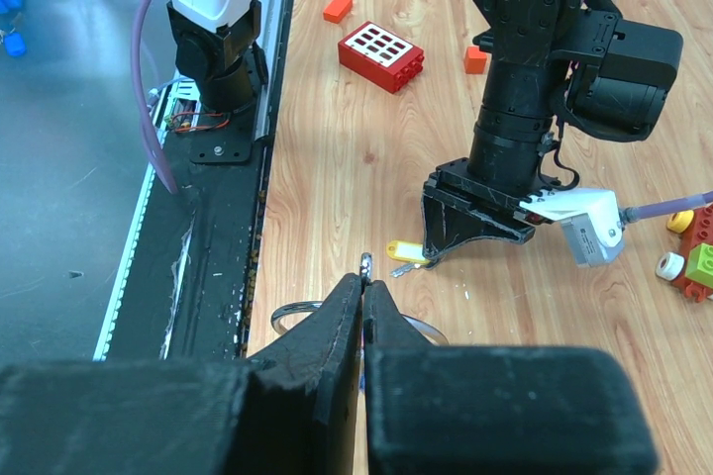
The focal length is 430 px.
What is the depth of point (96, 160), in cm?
49.5
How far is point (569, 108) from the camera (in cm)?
29.4
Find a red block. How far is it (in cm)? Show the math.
Pixel: (377, 54)
Edge pixels: (346, 36), (414, 76)
Apparent size = √((414 - 346)² + (76 - 36)²) = 79 px
Physical size ≈ 10.6 cm
Depth = focal length · physical size / apparent size = 430 · 10.6 / 79 = 57.7 cm
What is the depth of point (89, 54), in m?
0.586
